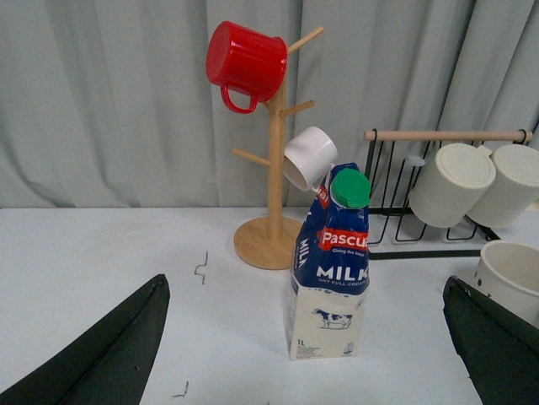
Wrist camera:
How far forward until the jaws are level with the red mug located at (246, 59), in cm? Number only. 29.8
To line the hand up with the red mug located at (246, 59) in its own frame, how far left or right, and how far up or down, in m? left 0.032, up 0.029
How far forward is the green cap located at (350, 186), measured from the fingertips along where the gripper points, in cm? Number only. 15.9
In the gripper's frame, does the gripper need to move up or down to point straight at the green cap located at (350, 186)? down
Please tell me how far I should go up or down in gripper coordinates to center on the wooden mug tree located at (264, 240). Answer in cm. down 23.7
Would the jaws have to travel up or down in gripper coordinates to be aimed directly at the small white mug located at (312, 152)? down
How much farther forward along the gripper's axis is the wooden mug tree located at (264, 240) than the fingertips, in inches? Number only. 13.8
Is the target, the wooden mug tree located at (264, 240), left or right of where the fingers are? left
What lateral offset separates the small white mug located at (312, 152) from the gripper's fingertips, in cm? right 5.0
